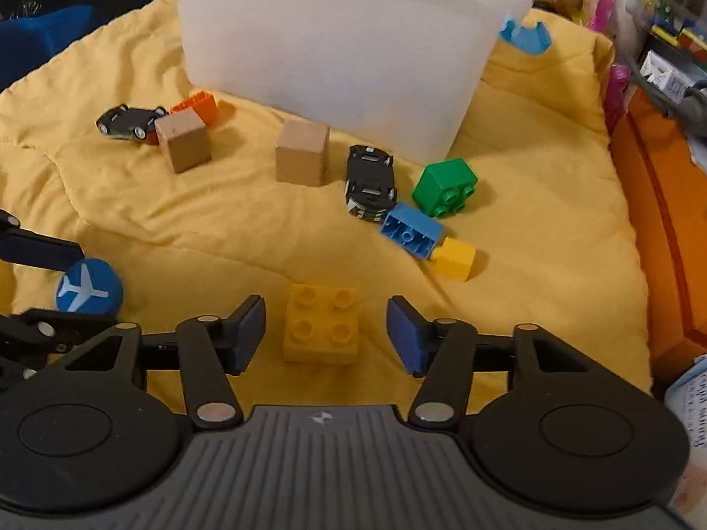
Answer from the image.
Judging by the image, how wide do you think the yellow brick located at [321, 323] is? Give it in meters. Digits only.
0.03
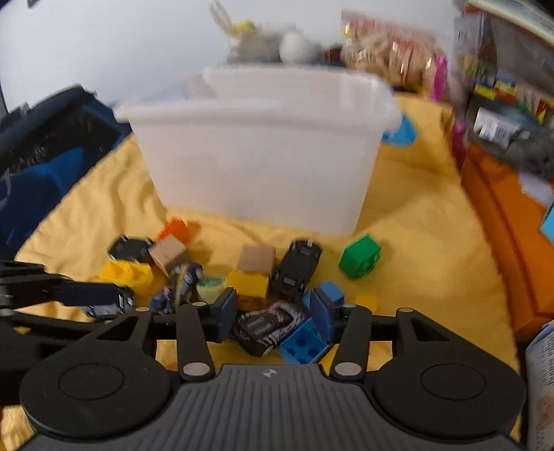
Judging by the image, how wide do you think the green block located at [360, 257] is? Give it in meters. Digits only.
0.04
